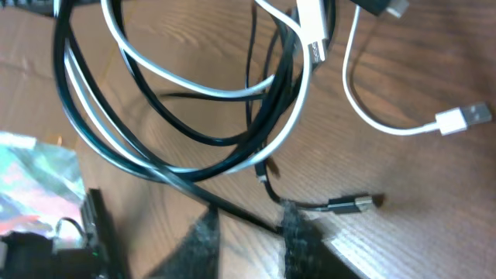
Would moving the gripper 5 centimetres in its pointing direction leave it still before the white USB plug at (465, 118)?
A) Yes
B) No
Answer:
A)
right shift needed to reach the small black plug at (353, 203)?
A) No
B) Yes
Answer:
B)
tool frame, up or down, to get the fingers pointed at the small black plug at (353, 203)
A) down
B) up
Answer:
A)
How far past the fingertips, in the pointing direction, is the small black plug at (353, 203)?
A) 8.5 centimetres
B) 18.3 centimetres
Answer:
A)
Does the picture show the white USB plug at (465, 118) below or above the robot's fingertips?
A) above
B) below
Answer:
A)
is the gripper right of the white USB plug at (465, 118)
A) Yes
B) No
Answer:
B)
